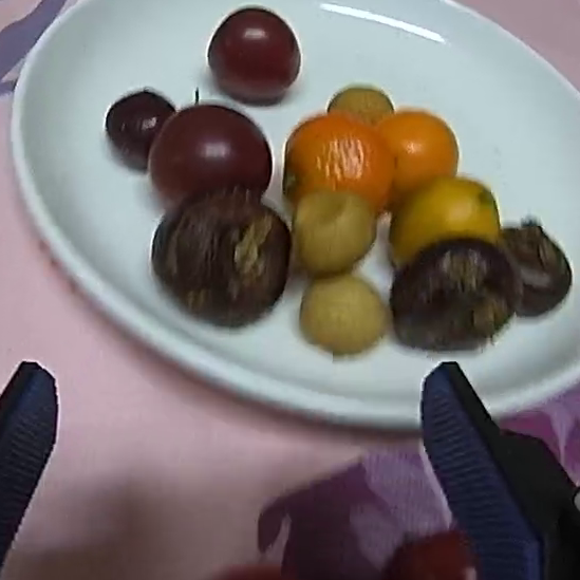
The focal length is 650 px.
<question>Moving your eyes upward from the bottom of the picture, which do you hit first: the orange at (331, 152) or the dark cherry at (255, 48)?</question>
<answer>the orange</answer>
<question>Trimming the picture strip by strip from its bottom, does the dark cherry at (255, 48) survive longer than the small tan fruit at (342, 315)?</question>
<answer>yes</answer>
<question>Looking at a transparency of this image from the side where it reads correctly, is the white plate at (530, 133) to the left or right?</question>
<answer>right</answer>
<question>If the white plate at (530, 133) were knocked straight sideways toward the farther of the photo's left and right edges, which edge would it head for, right or left?</question>
<answer>left</answer>
